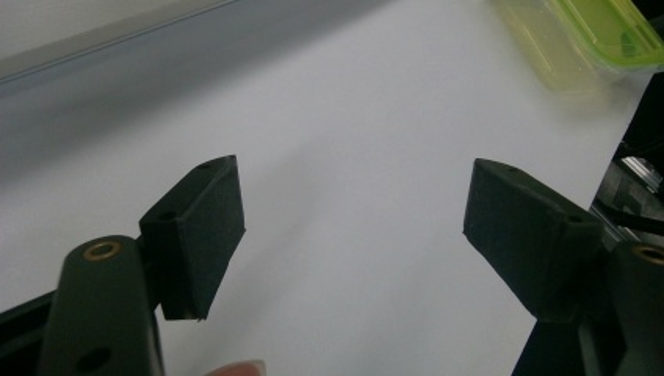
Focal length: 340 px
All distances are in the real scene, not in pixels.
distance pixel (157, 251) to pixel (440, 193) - 177 millimeters
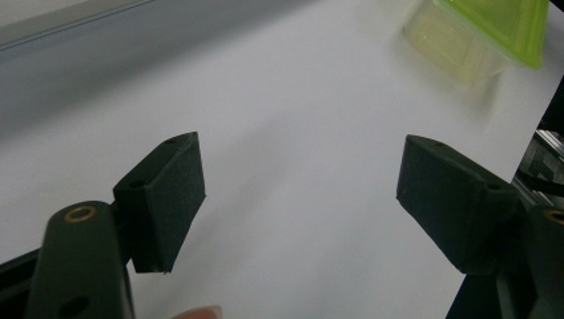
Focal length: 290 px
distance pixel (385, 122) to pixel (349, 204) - 76 millimeters
